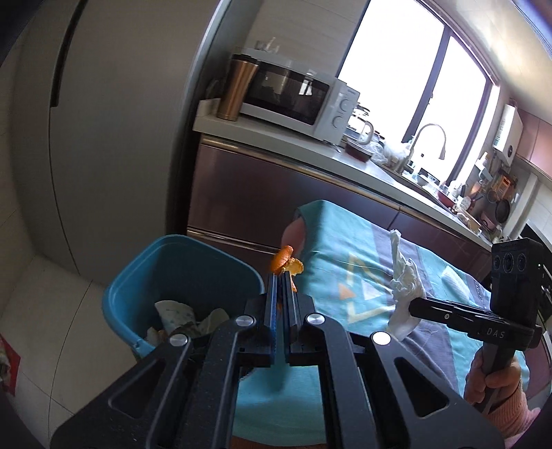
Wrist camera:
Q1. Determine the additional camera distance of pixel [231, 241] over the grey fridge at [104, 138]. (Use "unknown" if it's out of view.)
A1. 33.6 centimetres

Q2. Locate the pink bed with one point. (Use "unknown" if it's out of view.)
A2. unknown

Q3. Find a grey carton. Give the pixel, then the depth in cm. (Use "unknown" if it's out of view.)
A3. unknown

